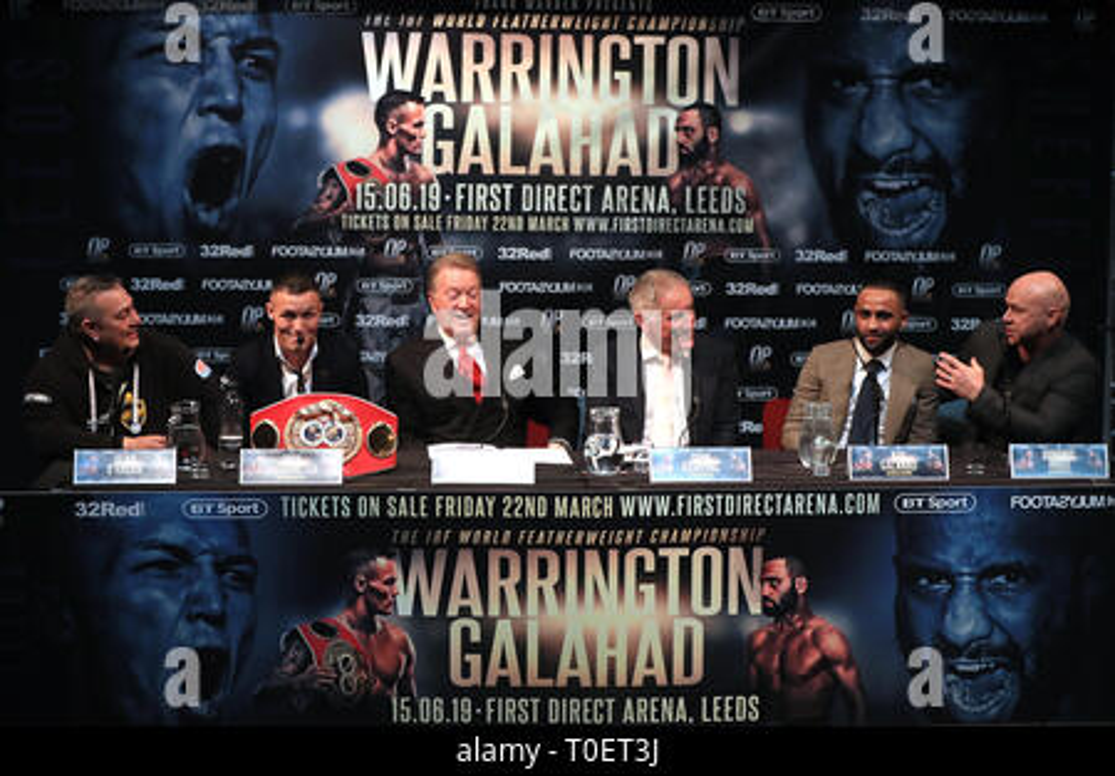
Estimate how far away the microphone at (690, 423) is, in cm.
395.0
